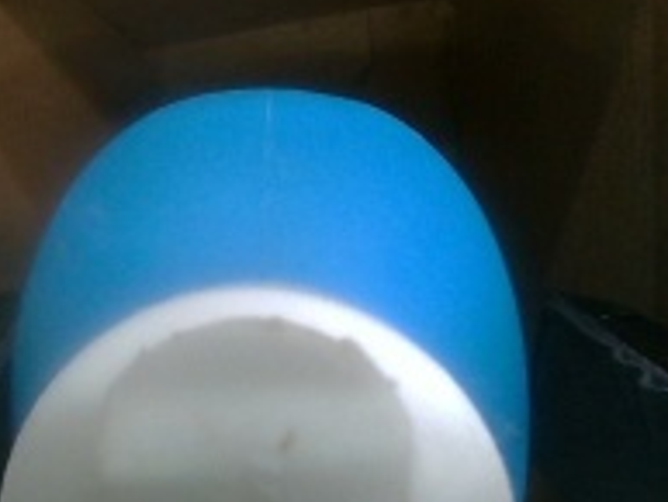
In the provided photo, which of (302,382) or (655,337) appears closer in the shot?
(302,382)

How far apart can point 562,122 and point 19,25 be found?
9.6cm

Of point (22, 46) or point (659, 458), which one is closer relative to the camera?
point (659, 458)

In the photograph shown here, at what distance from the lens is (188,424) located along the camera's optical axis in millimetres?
59

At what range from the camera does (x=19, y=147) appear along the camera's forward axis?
119 millimetres

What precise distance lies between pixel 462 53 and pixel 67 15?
111mm

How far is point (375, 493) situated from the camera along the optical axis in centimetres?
6.0

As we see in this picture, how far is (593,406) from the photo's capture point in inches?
3.36

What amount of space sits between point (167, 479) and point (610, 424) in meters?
0.05

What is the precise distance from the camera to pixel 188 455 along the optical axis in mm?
59

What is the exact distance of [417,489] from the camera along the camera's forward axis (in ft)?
0.20

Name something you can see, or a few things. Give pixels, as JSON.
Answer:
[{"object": "blue cup", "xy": [271, 264]}]

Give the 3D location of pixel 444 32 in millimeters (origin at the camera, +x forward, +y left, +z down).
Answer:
(227, -31, -62)

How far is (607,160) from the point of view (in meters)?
0.12

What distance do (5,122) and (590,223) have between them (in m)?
0.09

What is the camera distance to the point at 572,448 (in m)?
0.09

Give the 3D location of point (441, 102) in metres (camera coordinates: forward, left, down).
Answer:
(0.228, -0.030, -0.043)
